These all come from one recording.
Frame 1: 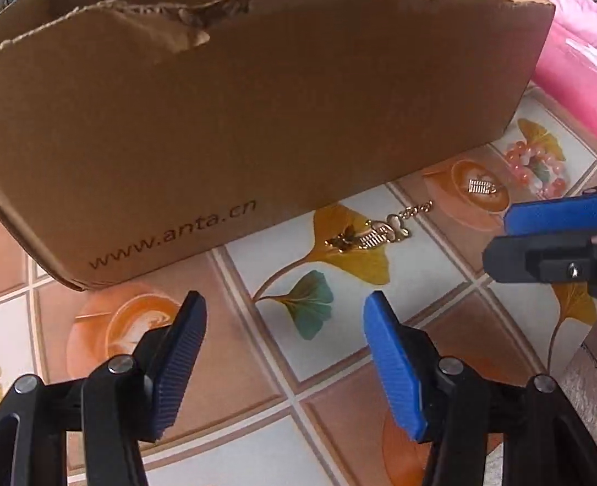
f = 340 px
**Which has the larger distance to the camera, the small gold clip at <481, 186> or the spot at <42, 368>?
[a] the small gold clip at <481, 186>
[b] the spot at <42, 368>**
a

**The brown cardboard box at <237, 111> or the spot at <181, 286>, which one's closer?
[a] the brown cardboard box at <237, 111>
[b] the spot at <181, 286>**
a

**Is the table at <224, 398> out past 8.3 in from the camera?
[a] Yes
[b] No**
b

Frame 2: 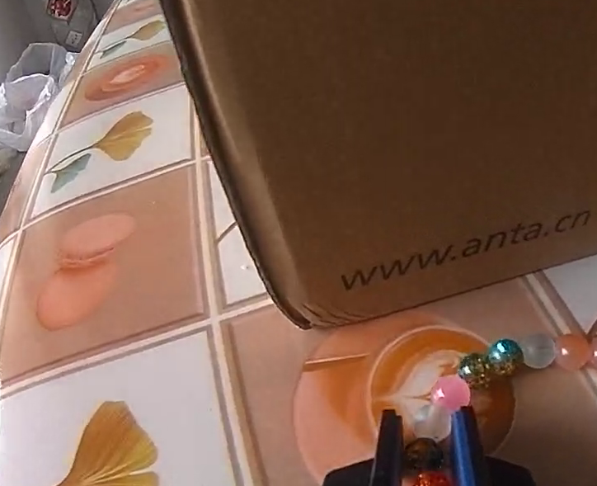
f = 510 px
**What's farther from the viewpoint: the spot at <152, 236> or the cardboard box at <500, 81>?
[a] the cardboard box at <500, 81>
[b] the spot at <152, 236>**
b

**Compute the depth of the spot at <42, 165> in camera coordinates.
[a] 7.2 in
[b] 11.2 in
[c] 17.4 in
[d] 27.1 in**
b

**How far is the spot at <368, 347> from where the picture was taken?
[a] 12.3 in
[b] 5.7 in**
b

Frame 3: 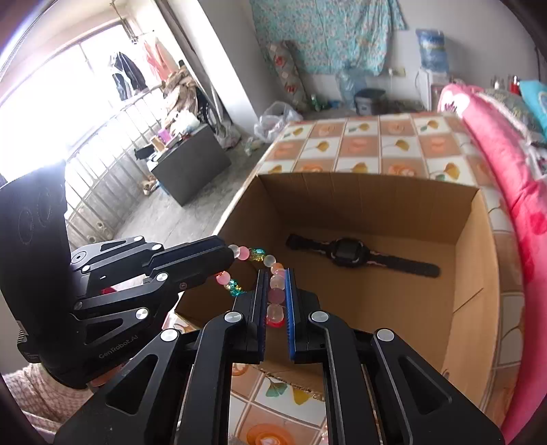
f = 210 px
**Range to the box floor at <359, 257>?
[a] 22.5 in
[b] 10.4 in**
b

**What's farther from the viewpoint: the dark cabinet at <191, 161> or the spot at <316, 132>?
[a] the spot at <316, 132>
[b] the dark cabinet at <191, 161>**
b

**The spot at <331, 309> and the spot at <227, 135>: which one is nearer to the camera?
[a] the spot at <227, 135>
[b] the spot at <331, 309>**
b

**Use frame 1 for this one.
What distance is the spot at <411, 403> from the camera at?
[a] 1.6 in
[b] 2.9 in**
b

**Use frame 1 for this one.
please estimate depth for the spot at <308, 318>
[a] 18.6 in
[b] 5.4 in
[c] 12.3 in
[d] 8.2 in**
b

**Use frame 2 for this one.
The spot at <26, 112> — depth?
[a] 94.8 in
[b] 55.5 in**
b

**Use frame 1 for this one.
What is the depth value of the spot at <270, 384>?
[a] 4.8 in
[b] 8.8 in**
a

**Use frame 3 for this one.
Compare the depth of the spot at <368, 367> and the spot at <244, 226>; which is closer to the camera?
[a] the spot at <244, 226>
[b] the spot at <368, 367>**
b

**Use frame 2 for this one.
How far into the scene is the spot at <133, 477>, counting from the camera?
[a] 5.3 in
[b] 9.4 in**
a

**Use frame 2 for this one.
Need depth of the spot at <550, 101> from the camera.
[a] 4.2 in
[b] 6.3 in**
a

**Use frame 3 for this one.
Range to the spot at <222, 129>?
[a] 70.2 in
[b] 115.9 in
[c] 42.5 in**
a

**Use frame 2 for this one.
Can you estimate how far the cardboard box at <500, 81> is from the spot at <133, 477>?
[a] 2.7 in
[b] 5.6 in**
b

